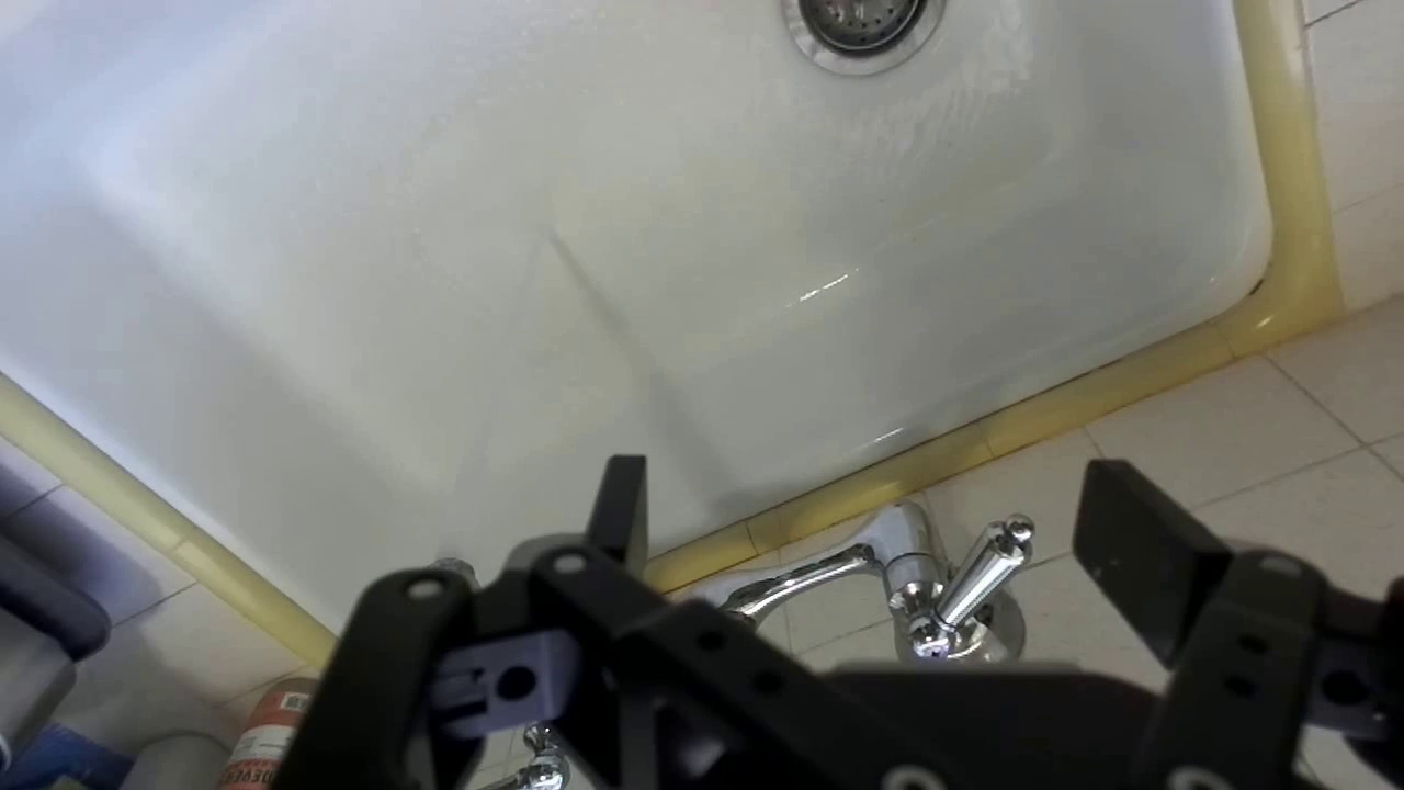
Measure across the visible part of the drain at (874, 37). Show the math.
Actual span ≈ 9.2 cm
Opposite edges: (793, 37), (928, 37)
Span in pixels = 928 - 793 = 135 px
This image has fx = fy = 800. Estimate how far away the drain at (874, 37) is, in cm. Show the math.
Depth = focal length * actual span / span in pixels = 800 * 9.2 / 135 = 54.5 cm
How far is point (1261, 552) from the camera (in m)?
0.119
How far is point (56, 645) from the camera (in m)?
0.547
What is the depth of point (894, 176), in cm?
59.8
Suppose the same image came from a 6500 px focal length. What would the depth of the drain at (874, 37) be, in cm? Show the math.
Depth = focal length * actual span / span in pixels = 6500 * 9.2 / 135 = 443.0 cm
